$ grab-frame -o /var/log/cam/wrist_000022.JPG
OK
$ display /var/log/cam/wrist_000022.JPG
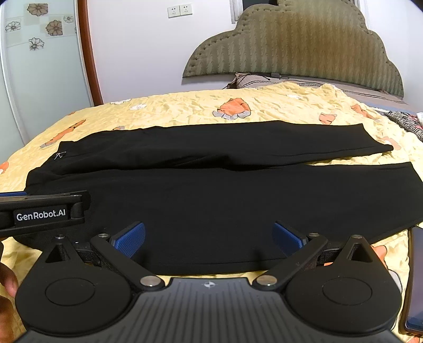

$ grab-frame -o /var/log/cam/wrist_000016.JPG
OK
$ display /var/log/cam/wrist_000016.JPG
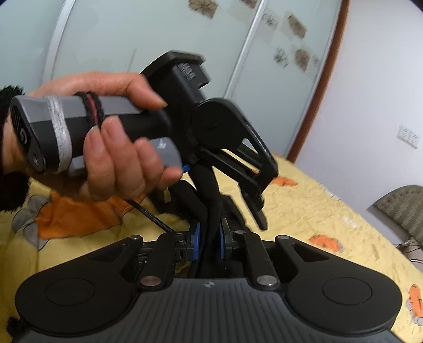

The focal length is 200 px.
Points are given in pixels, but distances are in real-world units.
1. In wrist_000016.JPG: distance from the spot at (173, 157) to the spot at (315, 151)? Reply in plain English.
The straight-line distance between the spot at (173, 157) and the spot at (315, 151) is 146.0 centimeters.
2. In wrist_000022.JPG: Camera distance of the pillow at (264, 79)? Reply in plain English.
The pillow at (264, 79) appears at a camera distance of 104.6 centimeters.
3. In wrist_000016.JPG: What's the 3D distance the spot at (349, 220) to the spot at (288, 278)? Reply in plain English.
A string stretched from the spot at (349, 220) to the spot at (288, 278) would measure 59.2 centimeters.
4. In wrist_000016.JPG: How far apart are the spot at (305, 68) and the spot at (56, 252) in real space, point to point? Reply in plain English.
A straight line from the spot at (305, 68) to the spot at (56, 252) would be 149.7 centimeters long.
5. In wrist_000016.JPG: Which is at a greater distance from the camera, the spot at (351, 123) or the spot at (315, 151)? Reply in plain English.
From the camera's viewpoint, the farther of the spot at (351, 123) and the spot at (315, 151) is the spot at (315, 151).
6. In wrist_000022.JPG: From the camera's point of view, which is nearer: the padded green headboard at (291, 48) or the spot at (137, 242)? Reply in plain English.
Of the two, the padded green headboard at (291, 48) and the spot at (137, 242), the one nearest the camera is the spot at (137, 242).
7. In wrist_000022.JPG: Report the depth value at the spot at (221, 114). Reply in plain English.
The spot at (221, 114) is at a depth of 48.6 centimeters.
